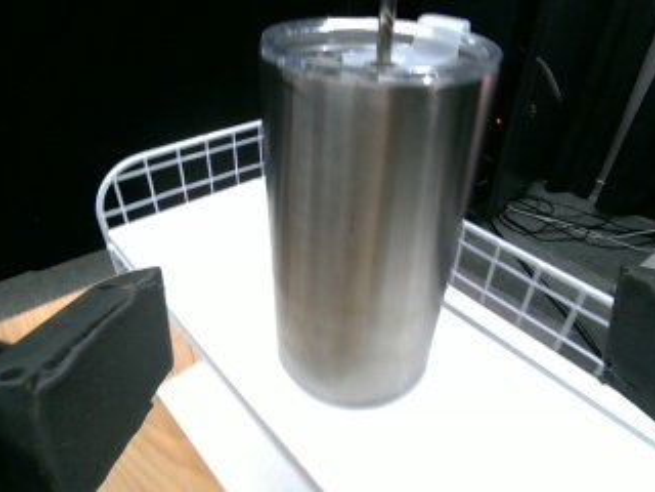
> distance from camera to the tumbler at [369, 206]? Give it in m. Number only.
0.15
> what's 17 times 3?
it's 51
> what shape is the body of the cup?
it's a round, tall cup that narrows a bit towards the bottom.
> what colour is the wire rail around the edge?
the wire rail is white.
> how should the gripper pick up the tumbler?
grip it around the sides and keep it upright so the straw and lid stay in place.
